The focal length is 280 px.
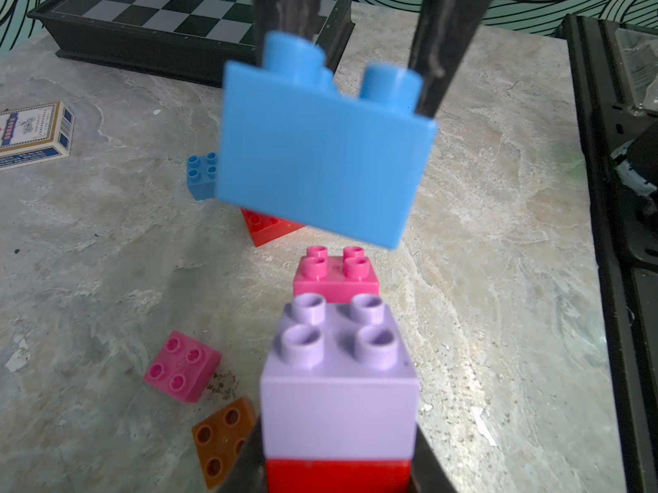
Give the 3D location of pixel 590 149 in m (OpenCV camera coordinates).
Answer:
(0.276, -0.096, 0.289)

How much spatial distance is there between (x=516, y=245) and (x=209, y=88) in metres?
0.36

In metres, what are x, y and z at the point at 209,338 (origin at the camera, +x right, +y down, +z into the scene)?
(-0.085, 0.062, 0.199)

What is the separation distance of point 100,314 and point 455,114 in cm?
37.9

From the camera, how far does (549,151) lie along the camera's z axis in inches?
11.23

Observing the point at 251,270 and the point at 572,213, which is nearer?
the point at 251,270

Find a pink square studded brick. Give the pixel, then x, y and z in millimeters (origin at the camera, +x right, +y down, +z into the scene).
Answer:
[336, 277], at (3, 10, 90)

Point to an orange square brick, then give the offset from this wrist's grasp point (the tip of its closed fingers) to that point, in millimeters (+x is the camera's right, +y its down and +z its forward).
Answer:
[222, 439], offset (-61, 50, 60)

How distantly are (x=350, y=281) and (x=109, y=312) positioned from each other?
0.21m

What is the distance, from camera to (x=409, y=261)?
0.23 m

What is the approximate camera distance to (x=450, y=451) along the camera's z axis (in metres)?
0.17

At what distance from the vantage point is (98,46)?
13.39 inches

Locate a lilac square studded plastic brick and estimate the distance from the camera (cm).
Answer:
(340, 383), 5.1 cm

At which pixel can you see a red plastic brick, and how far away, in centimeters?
[336,473], 5.6 centimeters

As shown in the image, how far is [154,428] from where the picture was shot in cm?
17.4

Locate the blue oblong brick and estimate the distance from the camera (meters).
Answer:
(323, 157), 0.053 meters

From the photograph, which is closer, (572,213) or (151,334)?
(151,334)

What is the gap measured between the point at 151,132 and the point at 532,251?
0.38 metres

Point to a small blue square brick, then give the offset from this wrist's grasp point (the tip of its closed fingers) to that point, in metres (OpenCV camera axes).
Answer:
[202, 174], offset (-0.112, -0.111, 0.150)

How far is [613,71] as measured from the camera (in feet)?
1.13

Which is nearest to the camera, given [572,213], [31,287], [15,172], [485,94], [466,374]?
[466,374]

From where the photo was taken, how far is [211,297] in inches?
8.35

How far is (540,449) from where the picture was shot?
16.6 centimetres
